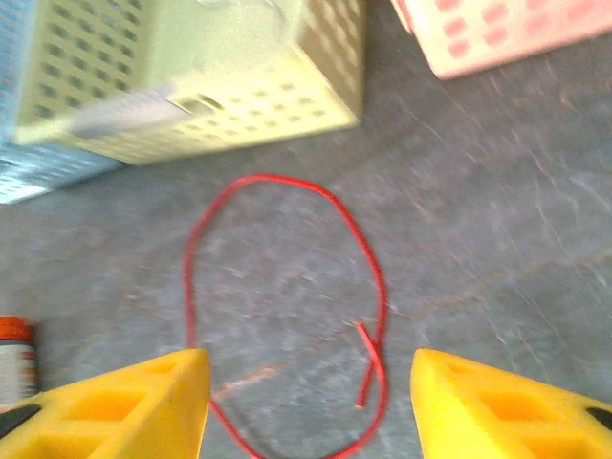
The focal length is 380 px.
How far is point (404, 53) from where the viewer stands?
0.662 feet

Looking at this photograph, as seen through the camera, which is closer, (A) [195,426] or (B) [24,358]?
(A) [195,426]

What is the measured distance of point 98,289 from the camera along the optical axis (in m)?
0.291

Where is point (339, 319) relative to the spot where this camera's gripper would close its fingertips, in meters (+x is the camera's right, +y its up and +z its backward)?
(0.015, -0.013, -0.098)

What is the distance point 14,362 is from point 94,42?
0.253 meters

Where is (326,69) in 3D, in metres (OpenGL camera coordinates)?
(0.007, 0.067, -0.158)

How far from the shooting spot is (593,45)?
0.523 feet

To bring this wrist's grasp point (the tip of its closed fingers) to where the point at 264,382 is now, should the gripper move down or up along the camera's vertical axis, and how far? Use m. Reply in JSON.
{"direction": "down", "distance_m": 0.051}

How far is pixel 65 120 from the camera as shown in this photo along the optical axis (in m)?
0.199

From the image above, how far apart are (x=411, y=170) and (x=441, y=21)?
0.222 ft

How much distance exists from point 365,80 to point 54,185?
0.978 feet

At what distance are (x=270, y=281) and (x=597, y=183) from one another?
0.531 feet

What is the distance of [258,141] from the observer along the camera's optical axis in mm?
232

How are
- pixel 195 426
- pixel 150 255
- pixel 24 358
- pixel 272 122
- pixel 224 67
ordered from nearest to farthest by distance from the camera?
pixel 195 426
pixel 224 67
pixel 272 122
pixel 150 255
pixel 24 358

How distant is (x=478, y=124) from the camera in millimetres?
176

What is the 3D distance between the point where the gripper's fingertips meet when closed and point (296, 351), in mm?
111

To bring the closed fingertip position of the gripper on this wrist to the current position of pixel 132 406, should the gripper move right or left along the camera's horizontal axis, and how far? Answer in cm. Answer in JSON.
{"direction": "left", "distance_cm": 3.3}

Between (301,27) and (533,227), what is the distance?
123 mm

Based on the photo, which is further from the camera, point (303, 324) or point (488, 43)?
point (303, 324)

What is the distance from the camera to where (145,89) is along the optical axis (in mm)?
168

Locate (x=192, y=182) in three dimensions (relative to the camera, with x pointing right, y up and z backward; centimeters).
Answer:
(-8.2, 3.1, -26.3)

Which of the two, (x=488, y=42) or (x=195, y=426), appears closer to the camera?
(x=195, y=426)

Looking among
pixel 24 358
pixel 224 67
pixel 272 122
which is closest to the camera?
pixel 224 67

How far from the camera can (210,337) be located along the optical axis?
229 mm

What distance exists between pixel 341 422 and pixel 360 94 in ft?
0.552

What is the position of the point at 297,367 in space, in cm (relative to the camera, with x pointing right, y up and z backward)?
(-0.6, -7.5, -19.7)

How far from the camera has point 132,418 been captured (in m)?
0.060
